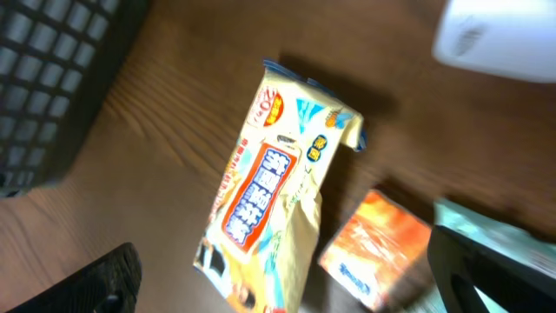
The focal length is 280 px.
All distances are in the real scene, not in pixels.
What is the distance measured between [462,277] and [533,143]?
18.6 centimetres

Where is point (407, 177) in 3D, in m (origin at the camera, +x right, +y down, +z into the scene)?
(0.108, 0.018, 0.230)

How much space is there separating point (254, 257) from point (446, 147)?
17.2 centimetres

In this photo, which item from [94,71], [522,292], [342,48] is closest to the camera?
[522,292]

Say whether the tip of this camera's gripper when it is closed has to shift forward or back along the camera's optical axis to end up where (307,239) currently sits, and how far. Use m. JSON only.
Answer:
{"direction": "forward", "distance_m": 0.119}

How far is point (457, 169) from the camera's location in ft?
0.710

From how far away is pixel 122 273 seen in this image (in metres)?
0.077

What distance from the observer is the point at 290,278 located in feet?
0.668

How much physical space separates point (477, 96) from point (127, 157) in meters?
0.380

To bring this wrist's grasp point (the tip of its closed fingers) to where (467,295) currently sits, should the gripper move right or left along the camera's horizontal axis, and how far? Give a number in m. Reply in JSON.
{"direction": "right", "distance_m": 0.050}

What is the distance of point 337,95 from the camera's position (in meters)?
0.261

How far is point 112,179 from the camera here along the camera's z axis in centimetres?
36.9

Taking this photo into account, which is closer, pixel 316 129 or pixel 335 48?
pixel 316 129

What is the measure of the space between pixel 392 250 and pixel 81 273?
19.2cm

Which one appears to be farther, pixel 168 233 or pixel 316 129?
pixel 168 233

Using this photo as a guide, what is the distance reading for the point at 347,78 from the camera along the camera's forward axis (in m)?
0.259

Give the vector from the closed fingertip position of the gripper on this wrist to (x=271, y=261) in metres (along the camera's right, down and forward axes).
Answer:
(-0.003, 0.042, 0.109)

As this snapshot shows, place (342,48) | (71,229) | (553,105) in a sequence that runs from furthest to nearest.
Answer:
(71,229) → (342,48) → (553,105)

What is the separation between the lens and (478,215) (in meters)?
0.192

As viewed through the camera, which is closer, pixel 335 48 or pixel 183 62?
pixel 335 48

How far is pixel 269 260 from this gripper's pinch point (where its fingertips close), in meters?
0.117

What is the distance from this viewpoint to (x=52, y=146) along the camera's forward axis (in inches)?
14.34

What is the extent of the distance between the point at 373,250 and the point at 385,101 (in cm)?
12.5

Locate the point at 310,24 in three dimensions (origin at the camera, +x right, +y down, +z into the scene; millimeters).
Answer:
(35, -130, 279)

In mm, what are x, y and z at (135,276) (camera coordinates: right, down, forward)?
(-43, 37, 86)

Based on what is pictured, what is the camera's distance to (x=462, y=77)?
0.221 meters

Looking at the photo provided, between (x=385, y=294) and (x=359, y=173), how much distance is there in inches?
3.75
